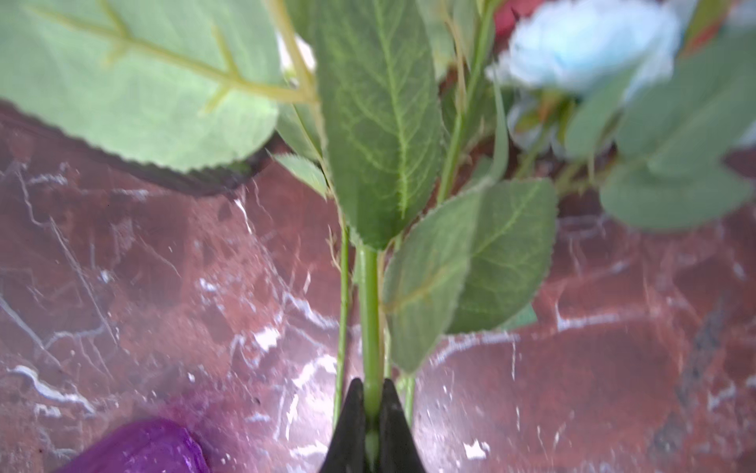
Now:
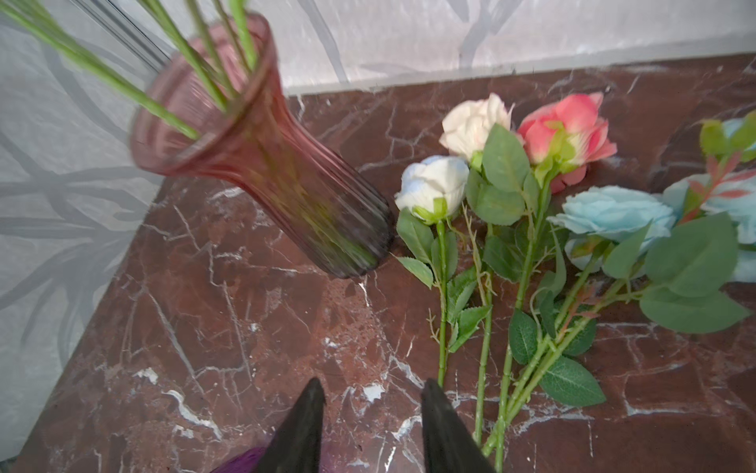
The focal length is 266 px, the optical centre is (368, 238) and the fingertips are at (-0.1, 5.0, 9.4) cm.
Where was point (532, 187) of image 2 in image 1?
[466, 13]
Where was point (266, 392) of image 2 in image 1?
[138, 354]
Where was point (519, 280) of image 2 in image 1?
[442, 173]
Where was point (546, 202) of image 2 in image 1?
[486, 45]
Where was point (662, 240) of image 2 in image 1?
[652, 86]
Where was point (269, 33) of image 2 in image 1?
out of view
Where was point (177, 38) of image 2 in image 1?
out of view
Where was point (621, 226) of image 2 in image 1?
[599, 61]
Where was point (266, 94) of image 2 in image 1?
out of view
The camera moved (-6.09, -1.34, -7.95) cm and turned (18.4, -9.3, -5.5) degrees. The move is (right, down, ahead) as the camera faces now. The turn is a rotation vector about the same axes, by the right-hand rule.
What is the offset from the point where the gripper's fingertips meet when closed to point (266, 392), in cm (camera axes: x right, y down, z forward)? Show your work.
Match in image 1: (138, 354)
Lens distortion: small
Corrected for the turn = (138, 354) rotated by (-18.4, 9.3, 5.5) degrees = (156, 426)
Disparity in x = 156 - 266 = -110 px
Pixels from centre = 156 - 368 = -212 px
Depth = (focal length × move right - pixels from centre × move ahead) / disparity = (266 × (-6.09) - (-212) × (-7.95)) / (-110) = (-1619.94 - 1685.4) / (-110) = -3305.34 / (-110) = 30.0 cm
Right of the camera ≈ -11.4 cm
Down from the camera ≈ 16.2 cm
From the fingertips = (right, down, depth) - fingertips = (-11.4, 16.2, 30.0) - (-0.1, 5.0, 9.4) = (-11.3, 11.2, 20.6) cm
Between the fingers? no
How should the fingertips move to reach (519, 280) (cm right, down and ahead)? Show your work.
Match in image 1: (442, 173)
Lens distortion: small
Corrected for the turn = (442, 173) rotated by (-18.4, 9.3, 5.5) degrees = (491, 268)
Disparity in x = 491 - 519 = -28 px
Pixels from centre = 491 - 368 = 123 px
Depth = (focal length × move right - pixels from centre × move ahead) / disparity = (266 × (-6.09) - 123 × (-7.95)) / (-28) = (-1619.94 - (-977.85)) / (-28) = -642.09 / (-28) = 22.9 cm
Right of the camera ≈ 13.1 cm
Down from the camera ≈ 3.4 cm
From the fingertips = (right, down, depth) - fingertips = (13.1, 3.4, 22.9) - (-0.1, 5.0, 9.4) = (13.2, -1.6, 13.5) cm
Between the fingers? no
